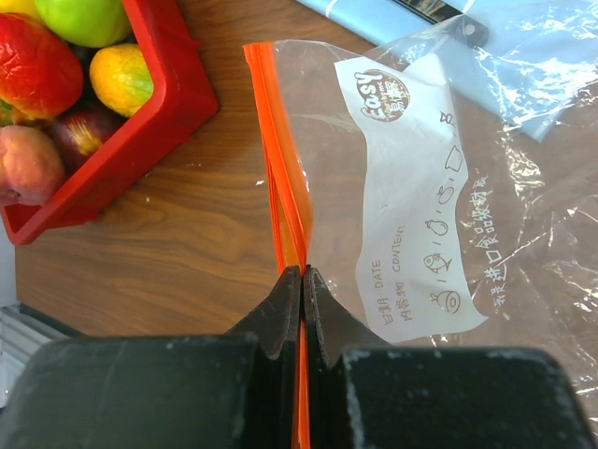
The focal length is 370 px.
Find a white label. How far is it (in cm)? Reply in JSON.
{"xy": [412, 284], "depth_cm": 25.3}
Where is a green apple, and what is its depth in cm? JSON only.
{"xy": [94, 23], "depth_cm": 28.5}
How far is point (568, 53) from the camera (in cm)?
20.1
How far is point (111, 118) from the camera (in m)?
0.337
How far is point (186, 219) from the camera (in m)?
0.369
